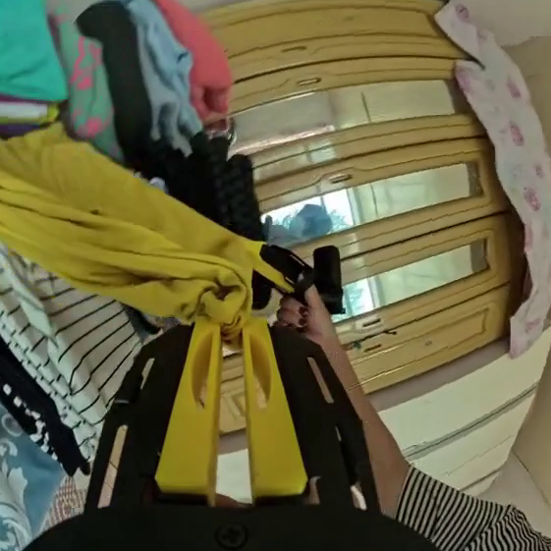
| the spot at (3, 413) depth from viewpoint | 0.26 m |
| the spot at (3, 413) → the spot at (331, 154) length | 1.72 m |
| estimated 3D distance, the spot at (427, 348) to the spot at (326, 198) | 1.31 m |
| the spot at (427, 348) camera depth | 1.87 m |
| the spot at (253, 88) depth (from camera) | 1.30 m |
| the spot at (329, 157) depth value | 1.52 m |
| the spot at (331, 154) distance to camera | 1.51 m |
